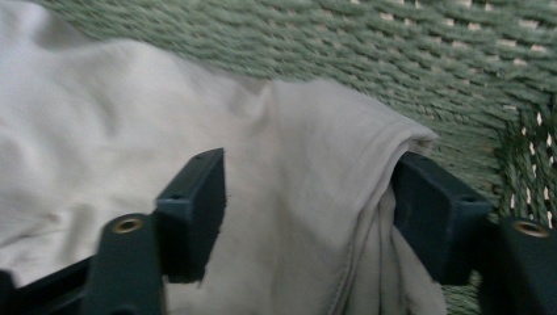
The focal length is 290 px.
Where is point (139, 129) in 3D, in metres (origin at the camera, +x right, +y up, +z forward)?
(-0.067, 0.014, 0.139)

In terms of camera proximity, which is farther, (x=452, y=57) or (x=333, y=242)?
(x=452, y=57)

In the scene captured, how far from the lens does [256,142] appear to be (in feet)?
0.431

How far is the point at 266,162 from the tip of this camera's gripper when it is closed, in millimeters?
19

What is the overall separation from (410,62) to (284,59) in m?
0.067

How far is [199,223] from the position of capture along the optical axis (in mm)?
72

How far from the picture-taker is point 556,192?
0.116 m

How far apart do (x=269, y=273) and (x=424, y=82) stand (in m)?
0.124

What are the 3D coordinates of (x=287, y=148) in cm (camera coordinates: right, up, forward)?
(0.4, 0.3, 11.9)

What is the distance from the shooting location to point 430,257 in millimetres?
75

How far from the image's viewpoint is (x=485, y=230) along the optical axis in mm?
67

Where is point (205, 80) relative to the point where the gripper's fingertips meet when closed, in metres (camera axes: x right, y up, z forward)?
(-0.046, 0.046, 0.035)

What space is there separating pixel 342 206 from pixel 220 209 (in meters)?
0.039

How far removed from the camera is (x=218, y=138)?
139 mm

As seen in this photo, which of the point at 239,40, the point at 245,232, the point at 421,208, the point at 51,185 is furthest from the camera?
the point at 239,40

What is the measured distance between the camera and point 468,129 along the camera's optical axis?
0.164 m

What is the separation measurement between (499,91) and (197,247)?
0.156 m

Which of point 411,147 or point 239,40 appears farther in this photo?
point 239,40

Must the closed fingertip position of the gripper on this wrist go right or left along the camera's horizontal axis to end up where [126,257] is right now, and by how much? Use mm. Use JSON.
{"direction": "left", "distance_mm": 39}

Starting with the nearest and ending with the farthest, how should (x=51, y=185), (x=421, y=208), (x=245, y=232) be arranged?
(x=421, y=208) < (x=245, y=232) < (x=51, y=185)

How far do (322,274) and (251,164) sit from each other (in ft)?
0.185

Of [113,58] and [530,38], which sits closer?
[530,38]

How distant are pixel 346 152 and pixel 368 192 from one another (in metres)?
0.015

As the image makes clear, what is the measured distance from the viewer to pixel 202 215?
7.5 cm

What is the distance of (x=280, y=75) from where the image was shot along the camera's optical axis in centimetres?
17.9

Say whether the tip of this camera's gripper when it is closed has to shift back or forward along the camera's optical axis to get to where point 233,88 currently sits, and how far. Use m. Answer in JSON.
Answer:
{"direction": "forward", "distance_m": 0.036}

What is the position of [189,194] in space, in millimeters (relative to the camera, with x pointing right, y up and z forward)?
(-21, -9, 68)
